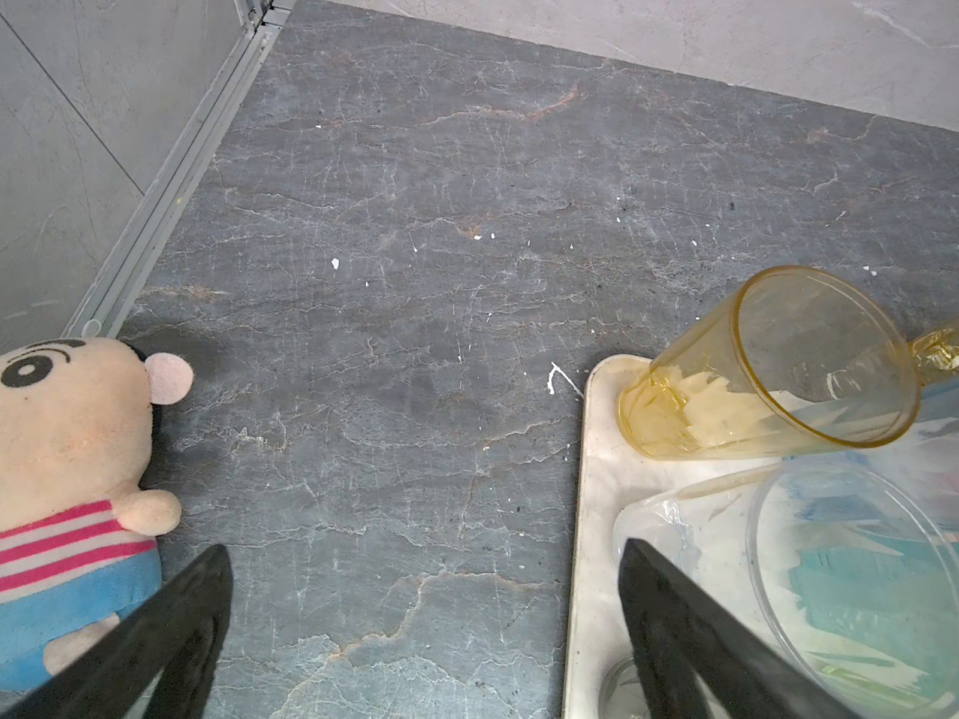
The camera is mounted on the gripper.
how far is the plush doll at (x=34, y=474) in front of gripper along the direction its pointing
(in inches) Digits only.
3.6
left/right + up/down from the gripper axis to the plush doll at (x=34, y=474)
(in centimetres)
left 19.9, down 5.9
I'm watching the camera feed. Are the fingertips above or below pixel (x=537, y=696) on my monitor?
above
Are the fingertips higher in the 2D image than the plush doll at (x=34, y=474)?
no
